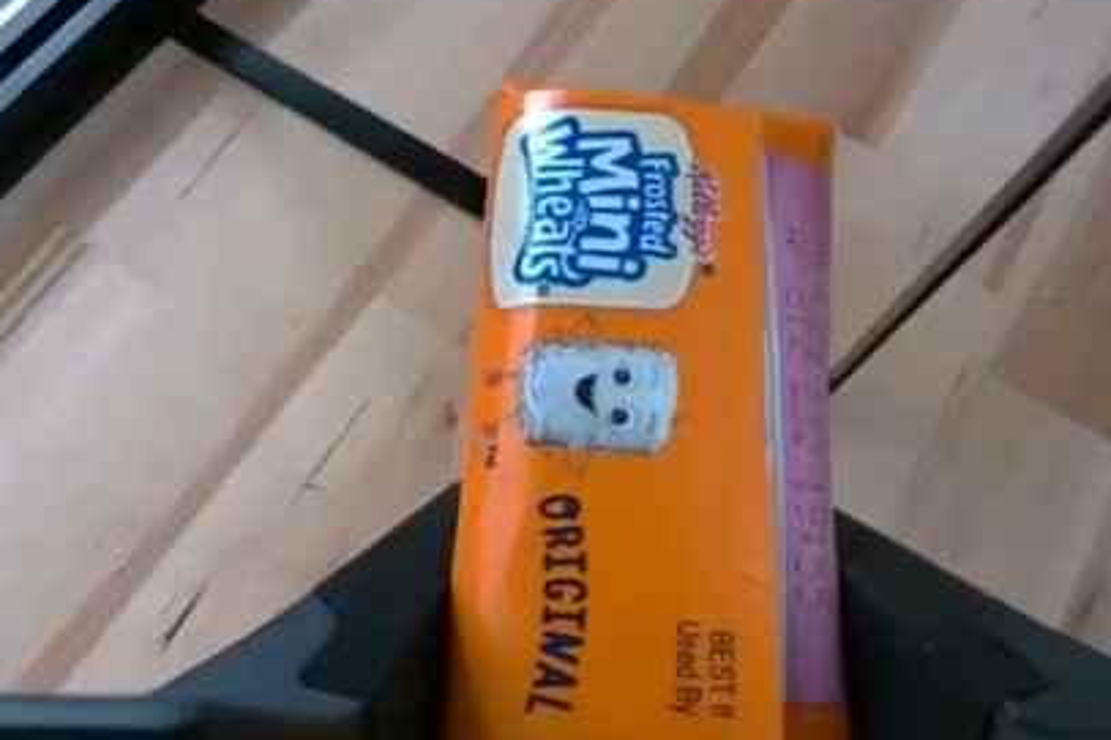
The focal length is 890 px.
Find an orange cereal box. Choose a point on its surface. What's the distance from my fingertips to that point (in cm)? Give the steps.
Where the fingertips would meet: at (634, 525), depth ~ 11.0 cm
Orange cereal box: at (645, 675), depth ~ 7.1 cm
Ahead = object depth - fingertip depth = 7.1 - 11.0 = -3.9 cm
Right of the fingertips ~ -0.3 cm
Down from the fingertips ~ 0.5 cm
Total distance = sqrt(ahead**2 + right**2 + down**2) = sqrt((-3.9)**2 + (-0.3)**2 + 0.5**2) = 3.9 cm
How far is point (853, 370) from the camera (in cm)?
22.0
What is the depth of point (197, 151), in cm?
23.5
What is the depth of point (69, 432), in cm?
20.6
